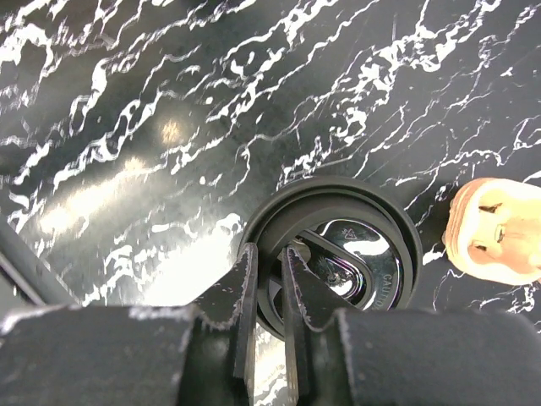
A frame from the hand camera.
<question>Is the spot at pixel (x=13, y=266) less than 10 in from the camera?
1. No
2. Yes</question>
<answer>1</answer>
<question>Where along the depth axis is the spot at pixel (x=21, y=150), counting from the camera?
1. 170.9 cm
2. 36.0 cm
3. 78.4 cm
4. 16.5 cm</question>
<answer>2</answer>
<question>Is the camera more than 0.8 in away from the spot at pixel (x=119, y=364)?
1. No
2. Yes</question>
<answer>2</answer>
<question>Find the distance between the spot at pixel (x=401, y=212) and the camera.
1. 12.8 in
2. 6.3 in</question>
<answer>2</answer>
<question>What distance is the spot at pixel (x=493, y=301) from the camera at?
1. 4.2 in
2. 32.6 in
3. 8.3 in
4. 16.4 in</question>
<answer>4</answer>
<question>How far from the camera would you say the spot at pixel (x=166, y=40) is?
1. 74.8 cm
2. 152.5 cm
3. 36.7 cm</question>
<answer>3</answer>
